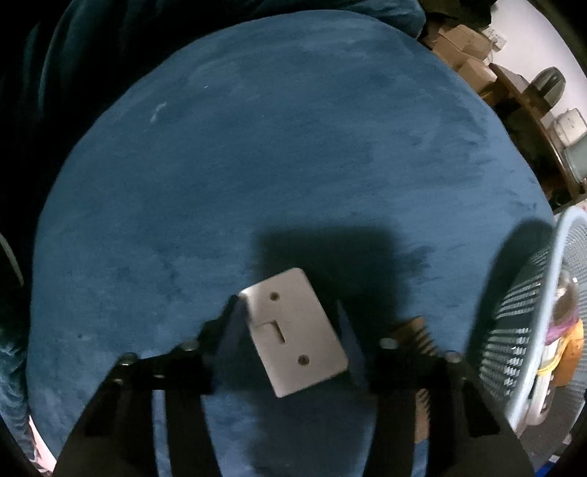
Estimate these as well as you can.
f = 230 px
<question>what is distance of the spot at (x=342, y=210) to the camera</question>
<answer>about 13.6 cm</answer>
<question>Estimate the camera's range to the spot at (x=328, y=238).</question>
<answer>about 13.2 cm</answer>
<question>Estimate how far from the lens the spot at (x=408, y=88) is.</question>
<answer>about 15.9 cm</answer>
